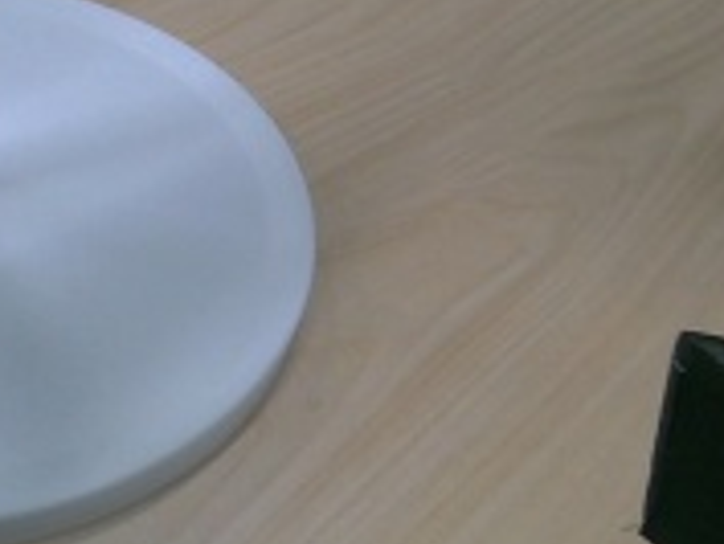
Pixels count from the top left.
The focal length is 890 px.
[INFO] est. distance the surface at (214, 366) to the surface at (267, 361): 1.4 cm
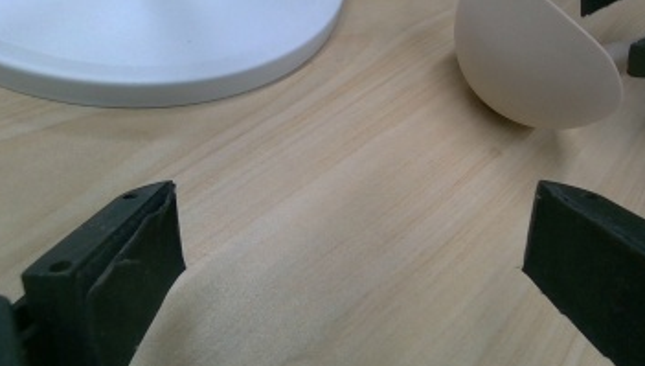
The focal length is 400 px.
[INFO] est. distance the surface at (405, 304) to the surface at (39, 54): 15.8 cm
